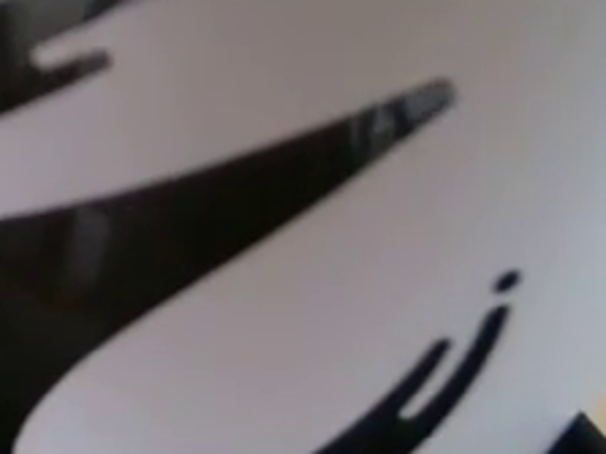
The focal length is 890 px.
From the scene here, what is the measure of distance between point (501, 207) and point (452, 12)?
1.2cm

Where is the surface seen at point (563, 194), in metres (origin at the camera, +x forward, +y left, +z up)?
(0.054, -0.014, 0.002)

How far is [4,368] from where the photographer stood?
0.176 ft

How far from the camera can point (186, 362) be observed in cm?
5.4

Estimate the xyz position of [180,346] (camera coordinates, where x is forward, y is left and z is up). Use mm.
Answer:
(53, 7, -7)

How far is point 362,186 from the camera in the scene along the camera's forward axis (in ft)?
0.162

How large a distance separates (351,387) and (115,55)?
0.027m

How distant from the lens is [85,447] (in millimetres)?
57

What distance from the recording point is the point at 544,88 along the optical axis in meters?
0.049

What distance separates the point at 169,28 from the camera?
4.3cm

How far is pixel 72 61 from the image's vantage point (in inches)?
1.69

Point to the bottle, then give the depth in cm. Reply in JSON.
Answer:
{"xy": [221, 194], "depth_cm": 4.8}

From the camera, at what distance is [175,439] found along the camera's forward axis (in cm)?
5.8
